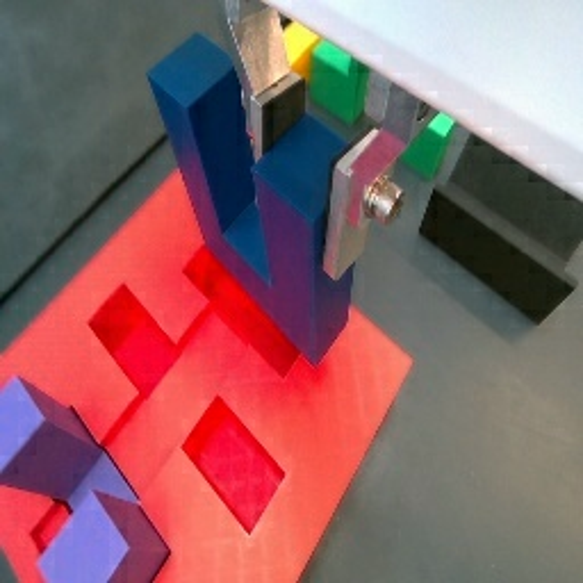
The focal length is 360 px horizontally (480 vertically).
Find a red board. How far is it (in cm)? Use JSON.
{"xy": [242, 452], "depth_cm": 26.7}
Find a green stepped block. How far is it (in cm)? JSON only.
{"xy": [427, 155], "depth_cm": 35.6}
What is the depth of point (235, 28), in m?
0.122
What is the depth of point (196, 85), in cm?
16.3
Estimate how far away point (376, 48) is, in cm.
7.5
